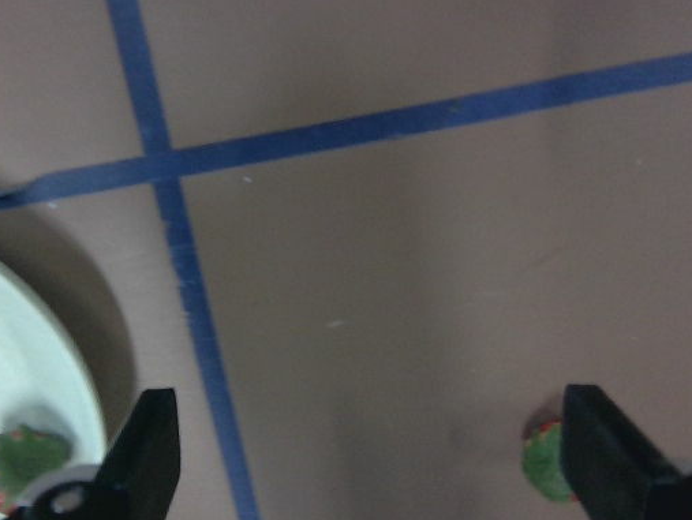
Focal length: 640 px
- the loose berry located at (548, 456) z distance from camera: 26 centimetres
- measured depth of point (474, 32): 20 centimetres
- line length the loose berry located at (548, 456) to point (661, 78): 15 centimetres
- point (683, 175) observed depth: 23 centimetres
